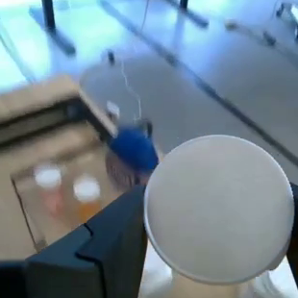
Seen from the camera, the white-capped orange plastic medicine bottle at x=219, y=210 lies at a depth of 89 mm.
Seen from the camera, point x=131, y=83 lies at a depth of 2221 mm.
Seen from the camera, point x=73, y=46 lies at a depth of 2436 mm.
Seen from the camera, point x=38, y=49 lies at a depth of 2377 mm.
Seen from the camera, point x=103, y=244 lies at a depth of 66 mm.
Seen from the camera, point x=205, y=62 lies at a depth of 2500 mm.
